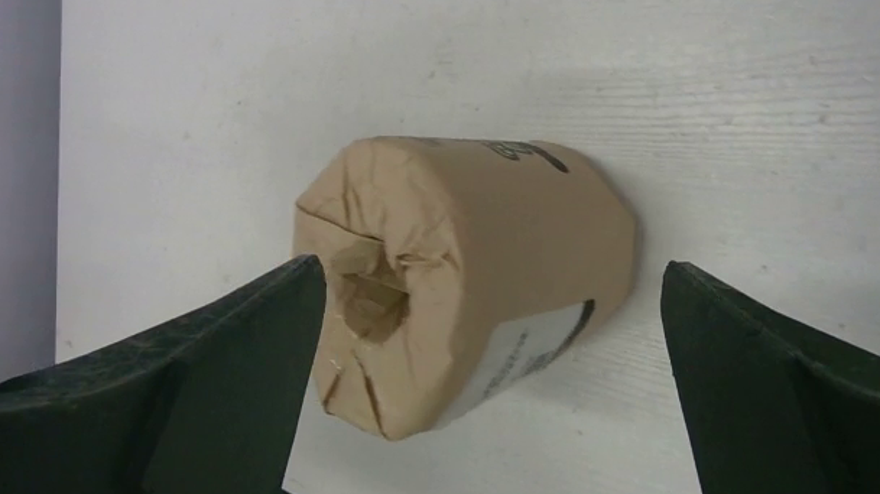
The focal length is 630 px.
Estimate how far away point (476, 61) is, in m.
0.34
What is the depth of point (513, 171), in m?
0.24
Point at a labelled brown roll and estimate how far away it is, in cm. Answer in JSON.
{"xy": [468, 234], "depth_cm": 20.2}
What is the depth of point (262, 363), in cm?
10.9
